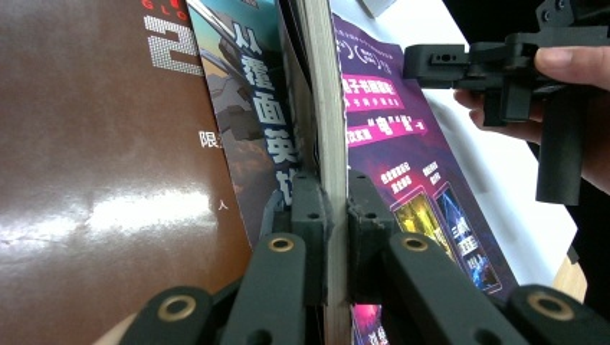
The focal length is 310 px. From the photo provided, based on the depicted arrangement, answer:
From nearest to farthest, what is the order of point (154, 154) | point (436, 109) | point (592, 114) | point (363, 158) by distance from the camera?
point (154, 154), point (363, 158), point (592, 114), point (436, 109)

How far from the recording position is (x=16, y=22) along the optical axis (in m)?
0.08

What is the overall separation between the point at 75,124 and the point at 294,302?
74 millimetres

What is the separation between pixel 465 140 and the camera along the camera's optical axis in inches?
11.59

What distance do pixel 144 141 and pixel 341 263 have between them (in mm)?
66

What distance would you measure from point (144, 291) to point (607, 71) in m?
0.25

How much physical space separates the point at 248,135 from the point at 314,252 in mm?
61

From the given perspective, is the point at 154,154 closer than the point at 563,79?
Yes

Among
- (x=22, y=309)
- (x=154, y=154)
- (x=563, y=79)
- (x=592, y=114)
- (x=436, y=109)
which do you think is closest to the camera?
(x=22, y=309)

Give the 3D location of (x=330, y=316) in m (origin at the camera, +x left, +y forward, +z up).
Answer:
(-0.006, 0.078, -0.036)

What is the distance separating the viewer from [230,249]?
94 mm

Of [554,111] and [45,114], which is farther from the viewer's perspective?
[554,111]

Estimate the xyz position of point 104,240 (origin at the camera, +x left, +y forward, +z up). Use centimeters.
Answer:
(4.8, 7.4, -1.6)

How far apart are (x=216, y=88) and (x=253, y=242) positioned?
5.9 cm

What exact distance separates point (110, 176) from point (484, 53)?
0.22 m

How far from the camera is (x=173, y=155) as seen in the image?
0.311 feet

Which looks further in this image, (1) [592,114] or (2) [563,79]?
(1) [592,114]

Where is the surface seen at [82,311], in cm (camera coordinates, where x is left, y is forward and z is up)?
(4.7, 6.6, -3.0)

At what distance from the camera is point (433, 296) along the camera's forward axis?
5.0cm

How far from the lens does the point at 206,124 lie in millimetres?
108

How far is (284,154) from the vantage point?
12.2 cm

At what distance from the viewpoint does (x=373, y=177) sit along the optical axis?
16.0 centimetres

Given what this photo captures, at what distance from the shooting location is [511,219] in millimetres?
283
